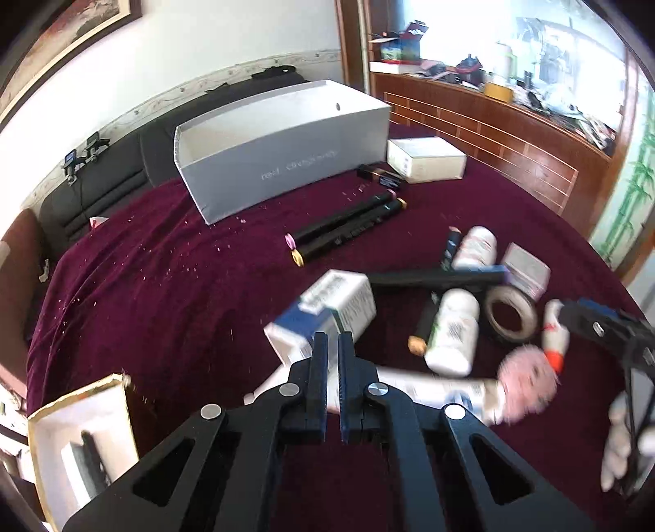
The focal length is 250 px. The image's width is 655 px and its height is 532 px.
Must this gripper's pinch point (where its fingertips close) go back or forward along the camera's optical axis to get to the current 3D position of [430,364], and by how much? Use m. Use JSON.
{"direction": "forward", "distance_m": 0.021}

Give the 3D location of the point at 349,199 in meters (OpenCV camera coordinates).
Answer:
(0.026, -0.096, 0.300)

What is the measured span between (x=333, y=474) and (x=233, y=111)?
479 mm

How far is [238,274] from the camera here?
0.238 metres

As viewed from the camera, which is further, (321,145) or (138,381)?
(321,145)

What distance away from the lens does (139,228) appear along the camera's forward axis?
32.1cm

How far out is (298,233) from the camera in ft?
0.813

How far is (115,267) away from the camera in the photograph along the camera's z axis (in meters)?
0.268

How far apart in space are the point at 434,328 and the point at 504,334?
0.060m

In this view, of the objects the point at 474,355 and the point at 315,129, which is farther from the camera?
the point at 315,129

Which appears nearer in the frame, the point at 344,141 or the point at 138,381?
the point at 138,381

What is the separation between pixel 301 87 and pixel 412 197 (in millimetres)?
289

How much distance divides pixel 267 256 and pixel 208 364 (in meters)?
0.121

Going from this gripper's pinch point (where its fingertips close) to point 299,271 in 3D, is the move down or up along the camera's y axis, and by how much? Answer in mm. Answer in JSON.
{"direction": "up", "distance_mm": 39}

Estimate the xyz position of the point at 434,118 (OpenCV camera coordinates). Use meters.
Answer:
(0.432, -0.643, 0.807)

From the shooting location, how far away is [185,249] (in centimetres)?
27.1

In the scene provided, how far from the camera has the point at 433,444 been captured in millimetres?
62

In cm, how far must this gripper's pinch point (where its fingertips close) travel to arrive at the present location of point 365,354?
5.8

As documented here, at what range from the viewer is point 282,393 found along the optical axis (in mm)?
74

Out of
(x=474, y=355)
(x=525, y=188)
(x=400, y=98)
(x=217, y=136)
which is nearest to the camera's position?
(x=474, y=355)

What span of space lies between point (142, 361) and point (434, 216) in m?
0.347

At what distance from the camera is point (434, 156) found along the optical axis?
292mm

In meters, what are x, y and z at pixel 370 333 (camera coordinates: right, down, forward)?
(0.032, 0.044, 0.187)

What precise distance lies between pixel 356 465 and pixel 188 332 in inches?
6.96

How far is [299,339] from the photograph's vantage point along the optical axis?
13.0 centimetres

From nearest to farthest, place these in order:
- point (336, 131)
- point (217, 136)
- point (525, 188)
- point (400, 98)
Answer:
point (336, 131), point (217, 136), point (525, 188), point (400, 98)

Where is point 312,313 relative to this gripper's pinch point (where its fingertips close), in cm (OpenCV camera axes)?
(-0.9, -1.3, 1.5)
